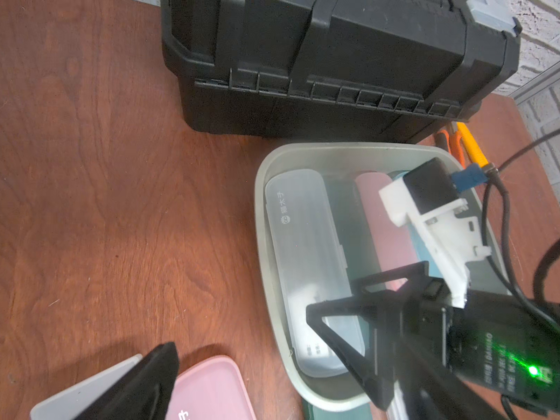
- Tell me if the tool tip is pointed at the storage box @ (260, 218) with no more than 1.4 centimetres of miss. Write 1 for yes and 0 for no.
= 0
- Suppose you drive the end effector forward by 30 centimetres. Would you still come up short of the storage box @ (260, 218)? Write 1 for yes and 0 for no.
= 0
